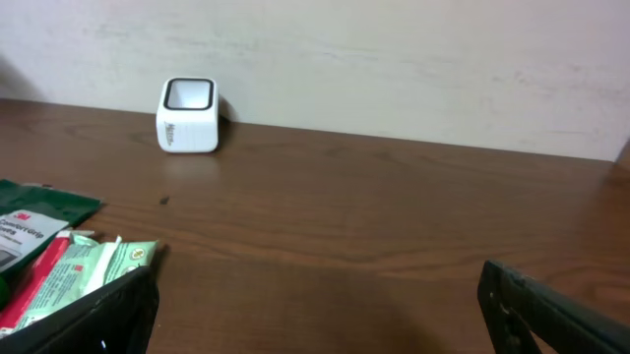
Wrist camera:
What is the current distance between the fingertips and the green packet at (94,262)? About 10.1 inches straight-line.
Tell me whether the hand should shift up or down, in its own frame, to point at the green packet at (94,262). It's down.
